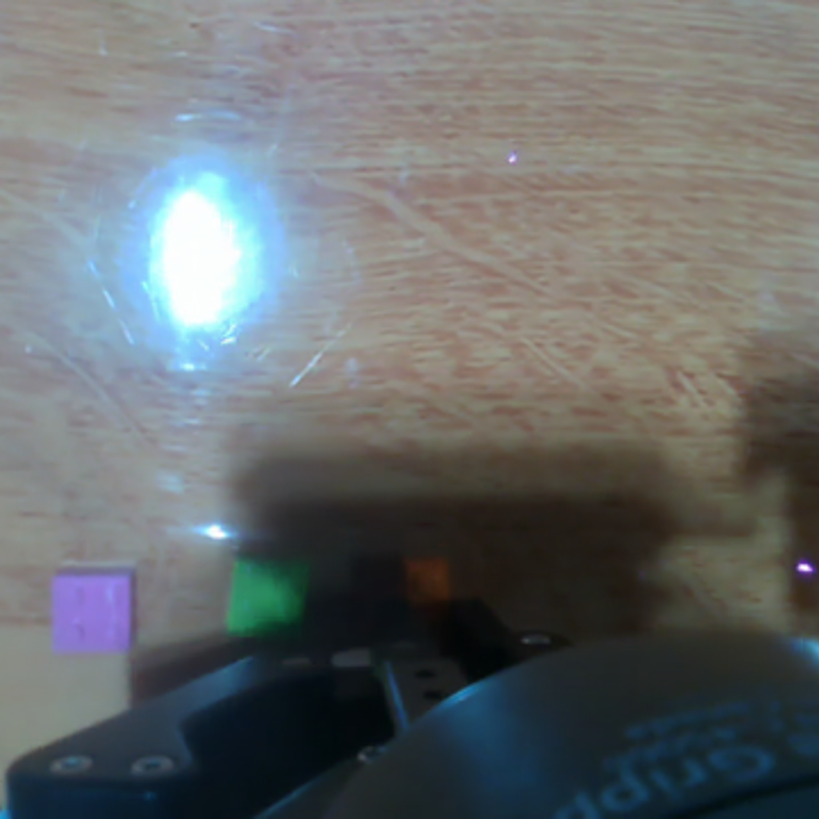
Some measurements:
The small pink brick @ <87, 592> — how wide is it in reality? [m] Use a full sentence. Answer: In reality, the small pink brick @ <87, 592> is 0.016 m wide.
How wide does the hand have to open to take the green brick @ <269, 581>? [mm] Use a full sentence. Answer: The green brick @ <269, 581> is approximately 16 mm in width.
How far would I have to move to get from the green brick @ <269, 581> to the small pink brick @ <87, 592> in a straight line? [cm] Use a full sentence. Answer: The vector from the green brick @ <269, 581> to the small pink brick @ <87, 592> has a length of 3.8 cm.
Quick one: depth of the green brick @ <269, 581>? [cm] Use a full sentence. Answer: From where the picture was taken, the green brick @ <269, 581> is about 22.0 cm away.
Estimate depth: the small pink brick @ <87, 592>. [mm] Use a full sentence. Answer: The distance between the lens and the small pink brick @ <87, 592> is 215 mm.
